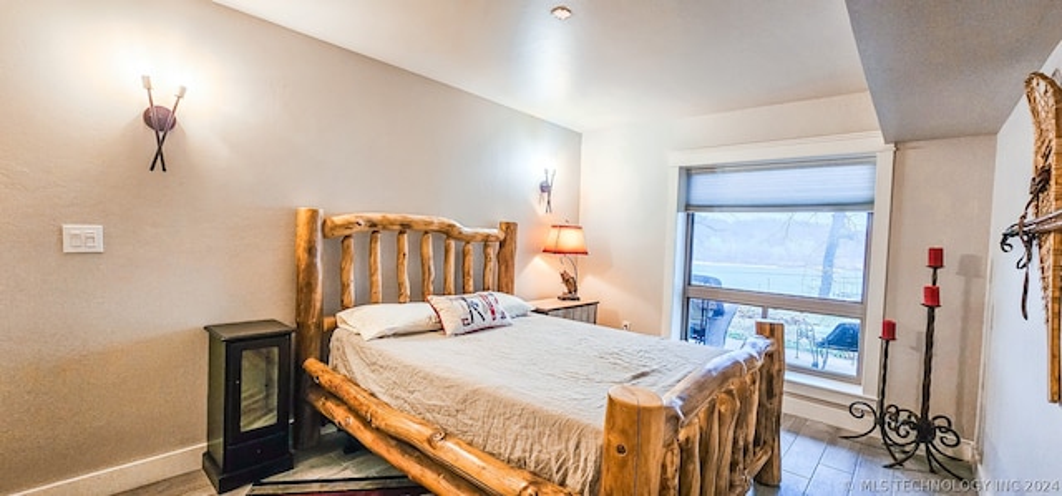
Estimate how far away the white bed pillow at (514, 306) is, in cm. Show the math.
Opposite edges: (495, 291), (531, 313)
True span ≈ 30.2 cm
Span in pixels = √((531 - 495)² + (313 - 291)²) = 42 px
Focal length ≈ 460 px
Distance from the camera = focal length × true span / span in pixels = 460 × 30.2 / 42 = 330.8 cm
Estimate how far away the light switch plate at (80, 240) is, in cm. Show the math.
Opposite edges: (62, 239), (103, 239)
True span ≈ 18.5 cm
Span in pixels = 103 - 62 = 41 px
Distance from the camera = focal length × true span / span in pixels = 460 × 18.5 / 41 = 207.6 cm
